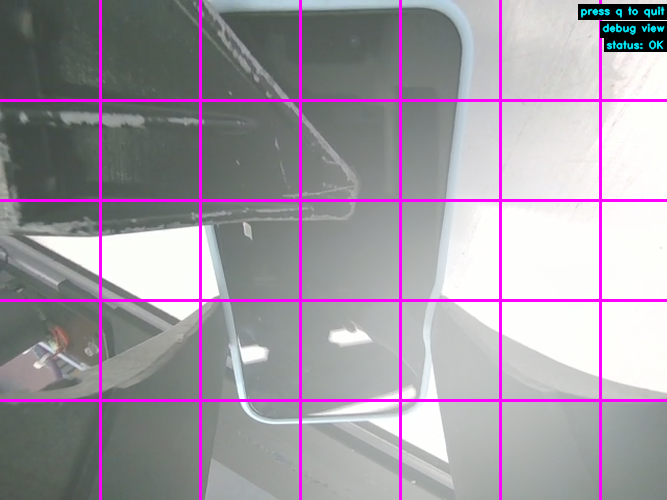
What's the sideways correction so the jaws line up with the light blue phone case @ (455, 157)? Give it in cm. right by 3.6
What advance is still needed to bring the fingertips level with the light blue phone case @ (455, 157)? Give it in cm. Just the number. 1.3
